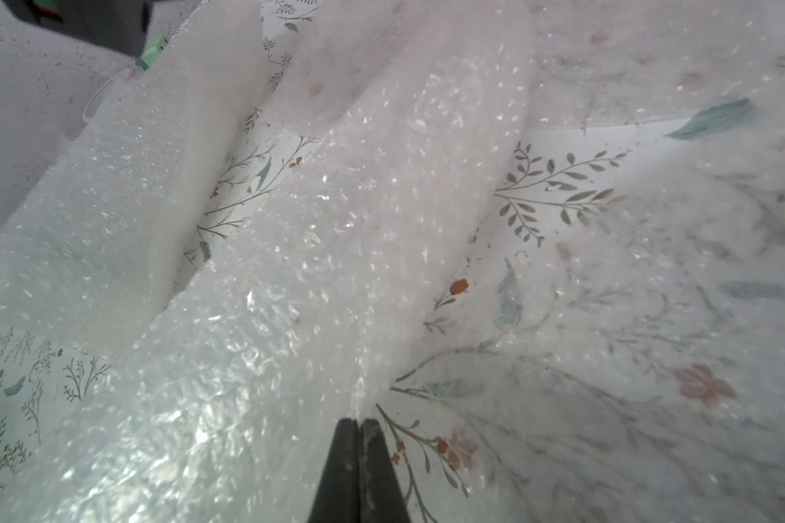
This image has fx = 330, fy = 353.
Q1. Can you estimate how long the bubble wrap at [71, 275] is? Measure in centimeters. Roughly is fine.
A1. 27

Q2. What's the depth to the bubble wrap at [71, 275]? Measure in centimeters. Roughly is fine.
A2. 19

